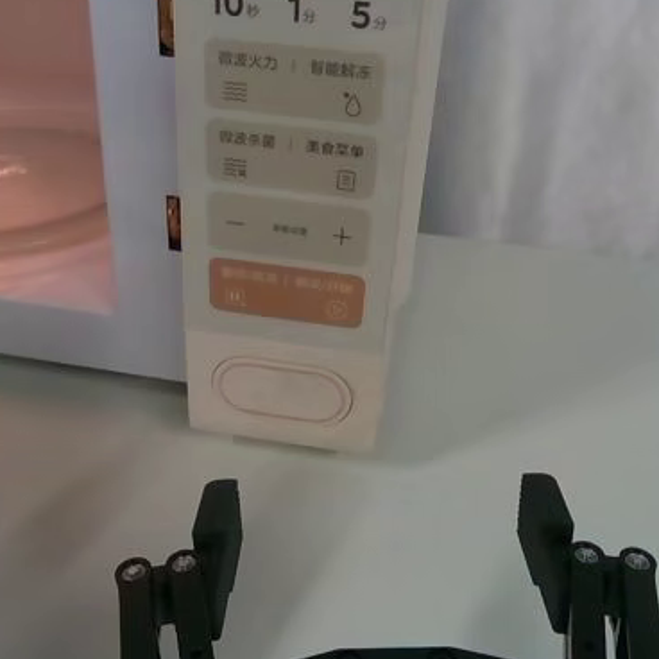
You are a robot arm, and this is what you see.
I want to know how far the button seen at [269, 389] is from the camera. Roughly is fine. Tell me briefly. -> The camera is separated from the button seen at [269, 389] by 11 inches.
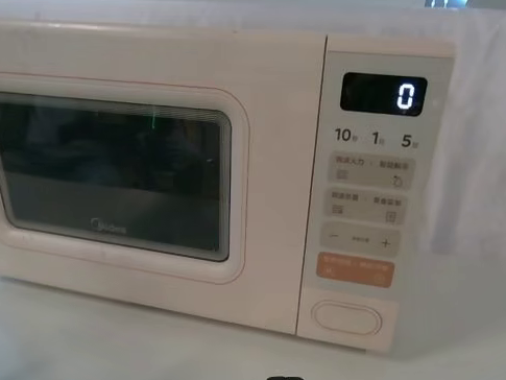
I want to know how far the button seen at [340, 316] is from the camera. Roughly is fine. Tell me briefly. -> The camera is separated from the button seen at [340, 316] by 13 inches.
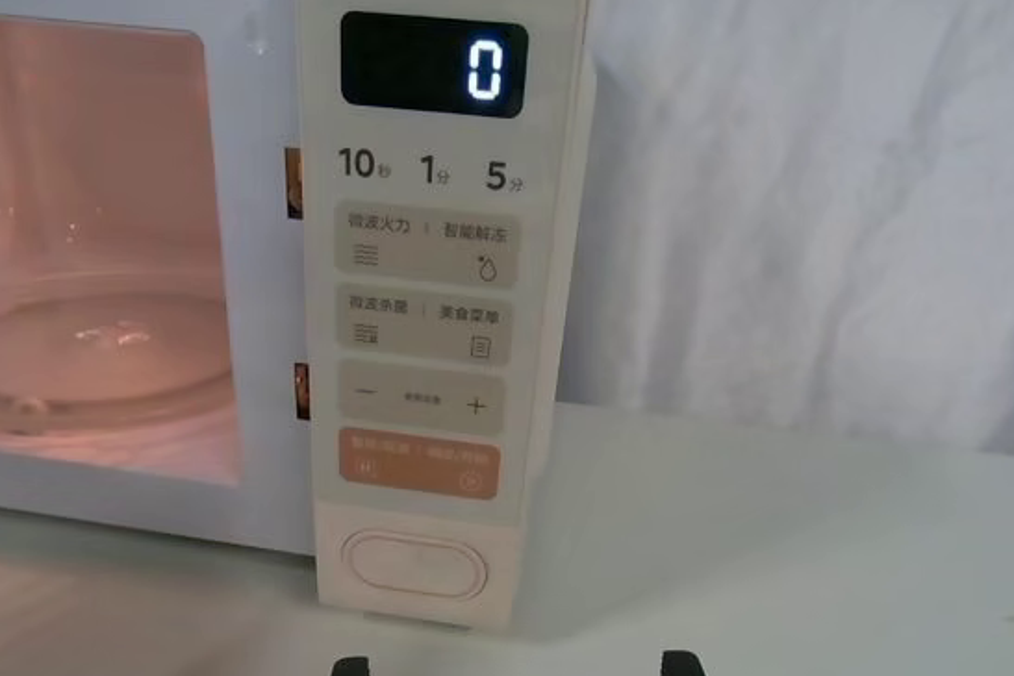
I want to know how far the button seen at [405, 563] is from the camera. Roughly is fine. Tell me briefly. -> The camera is separated from the button seen at [405, 563] by 11 inches.
